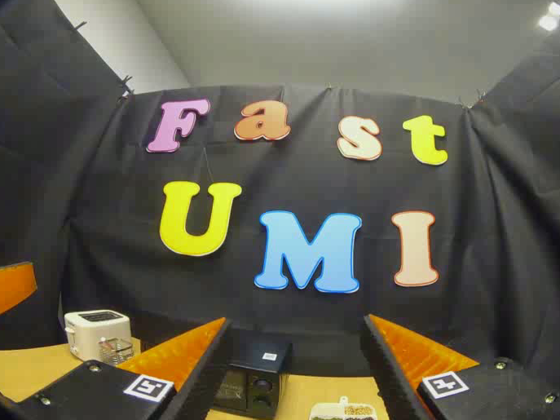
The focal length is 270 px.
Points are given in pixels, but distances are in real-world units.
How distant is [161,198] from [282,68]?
220.8 centimetres

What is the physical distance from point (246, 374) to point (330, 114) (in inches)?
45.53

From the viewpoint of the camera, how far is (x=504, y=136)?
2.803 feet

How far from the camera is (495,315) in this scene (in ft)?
2.241

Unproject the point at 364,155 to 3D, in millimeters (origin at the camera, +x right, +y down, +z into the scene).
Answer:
(345, -255, 1015)

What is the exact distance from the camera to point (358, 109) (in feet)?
3.755

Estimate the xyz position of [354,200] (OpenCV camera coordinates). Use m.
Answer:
(0.270, -0.041, 0.930)

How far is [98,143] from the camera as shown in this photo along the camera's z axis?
1.112 meters

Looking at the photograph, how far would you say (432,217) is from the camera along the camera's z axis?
0.887m

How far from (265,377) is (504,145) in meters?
1.367

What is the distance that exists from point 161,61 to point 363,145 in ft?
8.444

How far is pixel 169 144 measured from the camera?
1.080 meters

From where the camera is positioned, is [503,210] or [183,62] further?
[183,62]

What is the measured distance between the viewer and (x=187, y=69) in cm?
259.1

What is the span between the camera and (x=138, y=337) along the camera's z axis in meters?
0.780

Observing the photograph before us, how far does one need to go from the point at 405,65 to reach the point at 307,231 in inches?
87.92

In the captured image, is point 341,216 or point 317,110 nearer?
point 341,216

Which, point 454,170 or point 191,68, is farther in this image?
point 191,68

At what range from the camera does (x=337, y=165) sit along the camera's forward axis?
99.7 cm

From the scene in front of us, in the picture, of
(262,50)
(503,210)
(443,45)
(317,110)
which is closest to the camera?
(503,210)

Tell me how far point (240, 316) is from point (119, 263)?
1.787ft

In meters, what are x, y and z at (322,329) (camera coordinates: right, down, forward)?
(0.129, 0.430, 0.744)

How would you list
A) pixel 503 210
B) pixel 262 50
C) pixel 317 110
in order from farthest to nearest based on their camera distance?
1. pixel 262 50
2. pixel 317 110
3. pixel 503 210
